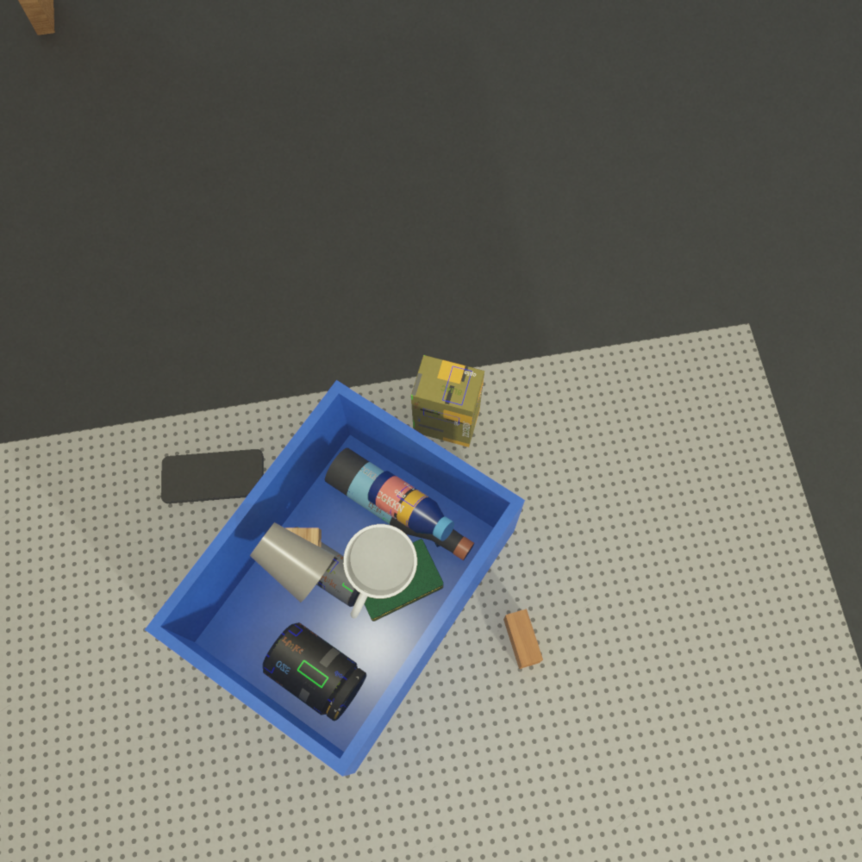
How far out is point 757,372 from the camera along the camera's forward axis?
4.567 feet

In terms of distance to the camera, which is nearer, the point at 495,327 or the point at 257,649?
the point at 257,649

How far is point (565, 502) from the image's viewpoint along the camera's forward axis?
1323 mm

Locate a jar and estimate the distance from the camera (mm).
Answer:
[314,671], 1162 mm

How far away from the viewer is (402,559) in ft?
3.94

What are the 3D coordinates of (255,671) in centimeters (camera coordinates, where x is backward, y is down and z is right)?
(-124.1, 33.3, -24.3)

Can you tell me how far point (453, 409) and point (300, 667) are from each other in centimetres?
39.7

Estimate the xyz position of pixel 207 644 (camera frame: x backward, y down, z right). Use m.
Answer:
(-1.253, 0.299, -0.314)

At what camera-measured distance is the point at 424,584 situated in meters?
1.25

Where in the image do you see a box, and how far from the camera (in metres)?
(446, 400), 1.216 metres

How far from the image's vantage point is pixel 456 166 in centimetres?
229.1

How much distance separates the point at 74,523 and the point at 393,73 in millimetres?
1591

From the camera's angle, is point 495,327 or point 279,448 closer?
point 279,448

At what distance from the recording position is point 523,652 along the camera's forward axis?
120.7cm

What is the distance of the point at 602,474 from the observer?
133.8 cm

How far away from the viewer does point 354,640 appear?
1.25 meters

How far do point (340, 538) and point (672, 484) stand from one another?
499mm

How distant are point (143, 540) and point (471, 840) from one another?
0.62 m

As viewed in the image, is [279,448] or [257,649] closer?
[257,649]
